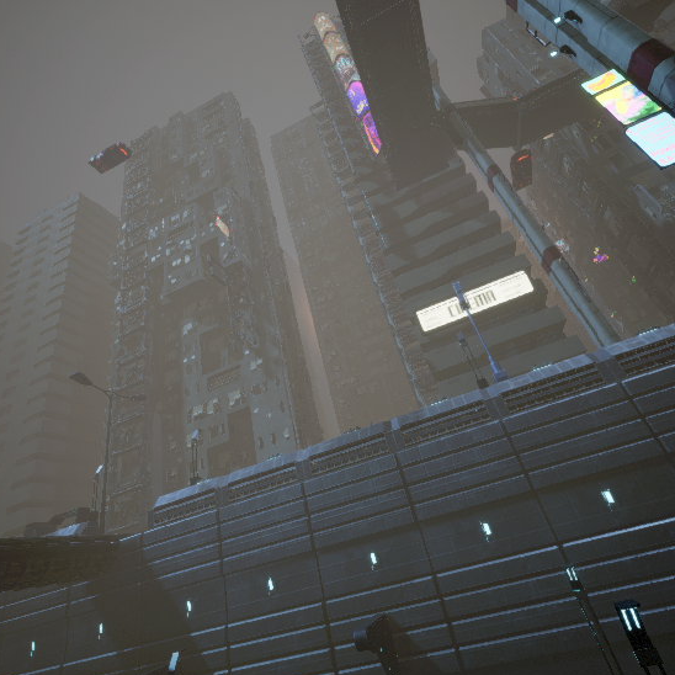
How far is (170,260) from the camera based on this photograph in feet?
178

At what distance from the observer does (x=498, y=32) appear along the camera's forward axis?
1940 inches

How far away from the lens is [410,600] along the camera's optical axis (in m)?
20.2

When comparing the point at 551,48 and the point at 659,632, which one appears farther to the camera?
the point at 551,48

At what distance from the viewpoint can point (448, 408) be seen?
23.6 metres

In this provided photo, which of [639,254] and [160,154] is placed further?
[160,154]

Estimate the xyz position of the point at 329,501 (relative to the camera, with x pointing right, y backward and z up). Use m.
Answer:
(-0.53, -23.28, -9.38)

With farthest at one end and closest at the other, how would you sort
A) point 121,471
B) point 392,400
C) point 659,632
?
point 392,400
point 121,471
point 659,632

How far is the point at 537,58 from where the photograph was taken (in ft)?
149

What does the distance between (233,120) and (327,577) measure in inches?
2845

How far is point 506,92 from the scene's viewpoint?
48479 millimetres

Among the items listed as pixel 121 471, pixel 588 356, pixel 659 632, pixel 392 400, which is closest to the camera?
pixel 659 632

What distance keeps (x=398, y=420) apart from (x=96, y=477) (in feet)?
87.9

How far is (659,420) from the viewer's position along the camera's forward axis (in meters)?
19.6

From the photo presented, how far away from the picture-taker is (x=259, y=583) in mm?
23108

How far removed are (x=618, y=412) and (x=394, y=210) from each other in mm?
31318

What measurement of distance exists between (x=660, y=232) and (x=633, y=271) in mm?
4842

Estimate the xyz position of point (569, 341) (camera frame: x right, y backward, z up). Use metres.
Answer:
(18.90, -33.17, -0.24)

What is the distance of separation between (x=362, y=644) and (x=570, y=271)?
24.1 m

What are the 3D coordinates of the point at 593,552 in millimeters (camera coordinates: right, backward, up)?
(11300, -18627, -9479)

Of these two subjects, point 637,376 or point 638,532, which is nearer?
point 638,532

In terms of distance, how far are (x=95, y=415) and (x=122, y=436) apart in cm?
2162

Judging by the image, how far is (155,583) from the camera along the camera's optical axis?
25.0 meters
